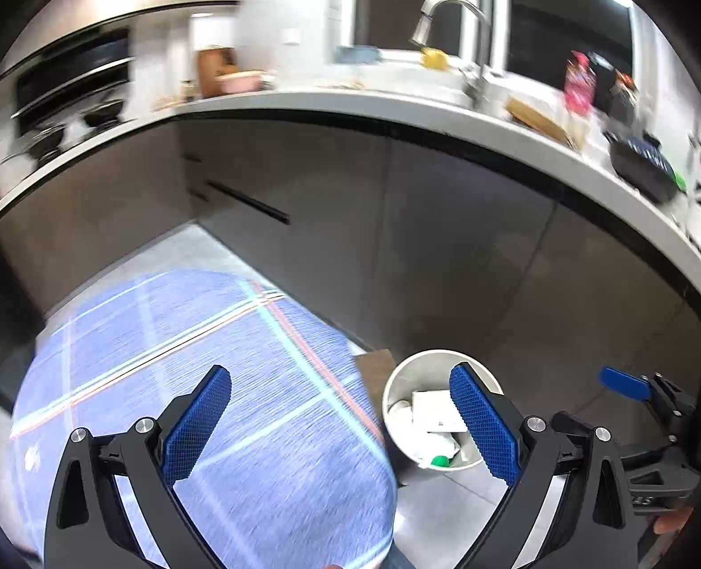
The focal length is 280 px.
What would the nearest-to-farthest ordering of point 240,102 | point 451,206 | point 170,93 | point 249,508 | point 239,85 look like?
point 249,508, point 451,206, point 240,102, point 239,85, point 170,93

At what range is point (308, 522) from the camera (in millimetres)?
158

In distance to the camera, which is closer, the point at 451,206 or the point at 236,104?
the point at 451,206

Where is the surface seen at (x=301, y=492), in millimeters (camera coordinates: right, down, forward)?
(-40, 174, 179)

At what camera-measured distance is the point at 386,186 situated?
0.548 m

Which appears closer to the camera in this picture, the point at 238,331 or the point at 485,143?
the point at 238,331

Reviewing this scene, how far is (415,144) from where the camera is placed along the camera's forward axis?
456mm

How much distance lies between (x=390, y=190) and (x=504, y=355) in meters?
0.448

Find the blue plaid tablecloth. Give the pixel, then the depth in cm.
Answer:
(170,350), 27.2 cm

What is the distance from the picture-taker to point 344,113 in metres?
0.512

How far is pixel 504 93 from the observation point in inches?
25.88

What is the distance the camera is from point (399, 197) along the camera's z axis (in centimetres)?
54.3

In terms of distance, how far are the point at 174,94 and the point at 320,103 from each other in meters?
1.602

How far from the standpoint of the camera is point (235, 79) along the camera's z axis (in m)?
1.115

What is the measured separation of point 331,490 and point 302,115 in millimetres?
723

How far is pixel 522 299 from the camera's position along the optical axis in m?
0.458

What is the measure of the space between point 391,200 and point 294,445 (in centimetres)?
49.5

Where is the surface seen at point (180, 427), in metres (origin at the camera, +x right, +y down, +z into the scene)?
(-0.053, 0.044, 0.065)
